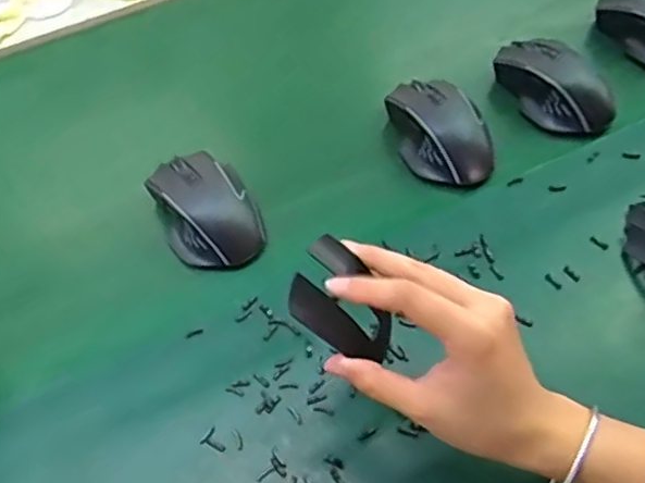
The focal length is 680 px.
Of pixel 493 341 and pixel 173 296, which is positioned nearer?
pixel 493 341

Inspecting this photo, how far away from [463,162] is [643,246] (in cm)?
14.9

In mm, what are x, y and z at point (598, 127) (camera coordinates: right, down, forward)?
(236, -97, 592)

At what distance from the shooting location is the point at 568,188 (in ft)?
1.801

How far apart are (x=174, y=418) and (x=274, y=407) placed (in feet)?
0.218

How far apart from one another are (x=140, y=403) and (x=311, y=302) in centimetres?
17.0

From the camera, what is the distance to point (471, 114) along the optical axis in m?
0.575

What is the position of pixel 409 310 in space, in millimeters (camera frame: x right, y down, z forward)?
(44, 35, 349)

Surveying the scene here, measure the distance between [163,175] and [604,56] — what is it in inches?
16.65

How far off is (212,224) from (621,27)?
43.1 cm

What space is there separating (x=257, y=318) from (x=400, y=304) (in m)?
0.171

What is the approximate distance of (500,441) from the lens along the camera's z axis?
358 millimetres

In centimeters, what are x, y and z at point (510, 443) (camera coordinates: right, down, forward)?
(9.8, 10.6, 35.9)

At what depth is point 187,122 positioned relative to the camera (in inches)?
37.68

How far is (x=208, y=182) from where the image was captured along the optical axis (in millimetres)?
535

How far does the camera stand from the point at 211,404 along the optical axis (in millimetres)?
455

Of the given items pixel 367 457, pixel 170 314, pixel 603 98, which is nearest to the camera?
pixel 367 457

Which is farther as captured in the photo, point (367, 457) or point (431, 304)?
point (367, 457)

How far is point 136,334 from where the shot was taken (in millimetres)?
487

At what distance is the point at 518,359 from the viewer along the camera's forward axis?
13.77 inches

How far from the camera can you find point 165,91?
0.922 m

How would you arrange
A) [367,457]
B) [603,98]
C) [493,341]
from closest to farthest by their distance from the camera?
[493,341] → [367,457] → [603,98]

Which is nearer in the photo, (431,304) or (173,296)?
(431,304)
